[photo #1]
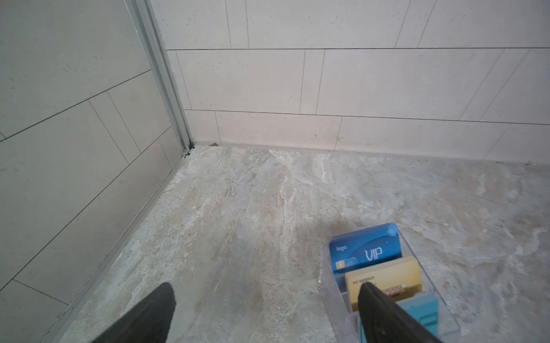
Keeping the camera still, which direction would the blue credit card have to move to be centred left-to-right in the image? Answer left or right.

left

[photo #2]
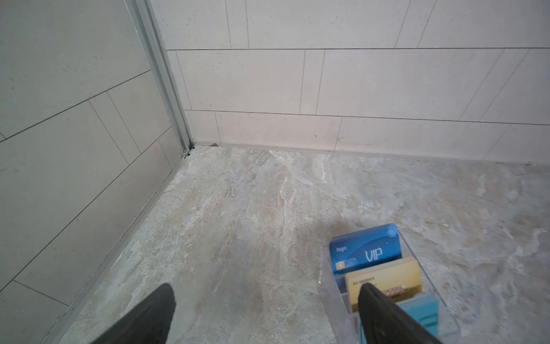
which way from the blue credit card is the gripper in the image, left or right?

left

